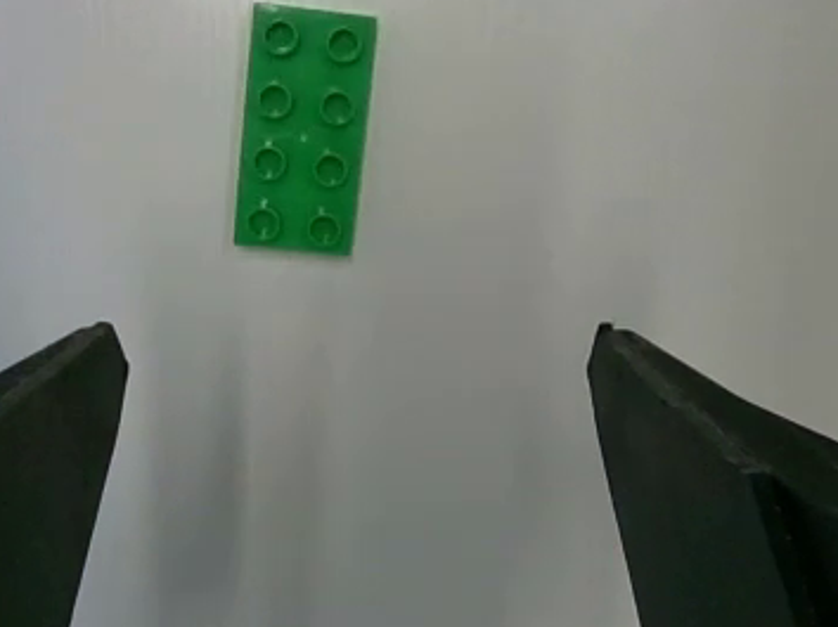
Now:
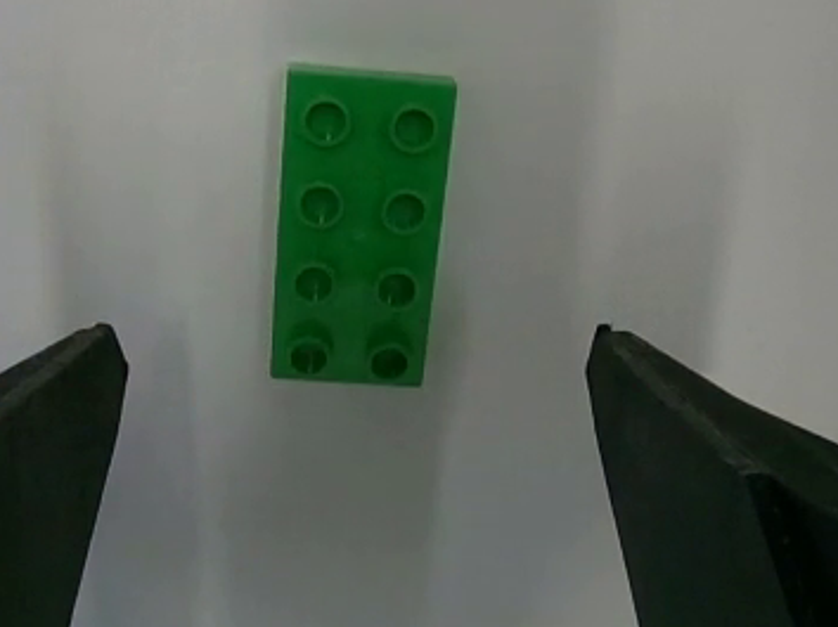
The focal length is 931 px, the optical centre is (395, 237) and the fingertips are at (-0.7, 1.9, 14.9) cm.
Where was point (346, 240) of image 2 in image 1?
[293, 129]
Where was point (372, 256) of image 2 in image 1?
[313, 143]
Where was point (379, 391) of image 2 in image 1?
[317, 258]
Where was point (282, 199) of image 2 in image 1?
[248, 95]
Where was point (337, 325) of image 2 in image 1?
[285, 199]
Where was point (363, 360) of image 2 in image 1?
[304, 226]
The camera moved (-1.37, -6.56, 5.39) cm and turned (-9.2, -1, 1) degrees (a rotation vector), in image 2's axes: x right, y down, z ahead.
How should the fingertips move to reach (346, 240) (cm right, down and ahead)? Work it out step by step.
In image 1: (293, 129)
Lens distortion: small
Corrected for the turn = (293, 129) rotated by (9.2, 1, -1) degrees = (303, -25)
Parallax in y = -25 - 240 = -265 px
Pixels from centre = -25 - 237 = -262 px
Depth = (focal length · move down - pixels from centre · move ahead) / parallax = (931 · (-6.56) - (-262) · 5.39) / (-265) = (-6107.36 - (-1412.18)) / (-265) = -4695.18 / (-265) = 17.7 cm
Right of the camera = (x - centre x) · depth / focal length = (346 - 395) · 17.7 / 931 = -0.9 cm
Down from the camera = (y - centre y) · depth / focal length = (240 - 237) · 17.7 / 931 = 0.1 cm
Offset = (right, down, depth) - fingertips = (-0.9, 0.1, 17.7) - (-0.7, 1.9, 14.9) = (-0.2, -1.8, 2.8) cm
Between the fingers? no
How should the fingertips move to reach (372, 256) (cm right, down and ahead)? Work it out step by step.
In image 1: (313, 143)
Lens distortion: small
Corrected for the turn = (313, 143) rotated by (9.2, 1, -1) degrees = (324, -10)
Parallax in y = -10 - 256 = -266 px
Pixels from centre = -10 - 237 = -247 px
Depth = (focal length · move down - pixels from centre · move ahead) / parallax = (931 · (-6.56) - (-247) · 5.39) / (-266) = (-6107.36 - (-1331.33)) / (-266) = -4776.03 / (-266) = 18.0 cm
Right of the camera = (x - centre x) · depth / focal length = (372 - 395) · 18.0 / 931 = -0.4 cm
Down from the camera = (y - centre y) · depth / focal length = (256 - 237) · 18.0 / 931 = 0.4 cm
Offset = (right, down, depth) - fingertips = (-0.4, 0.4, 18.0) - (-0.7, 1.9, 14.9) = (0.3, -1.5, 3.1) cm
Between the fingers? no
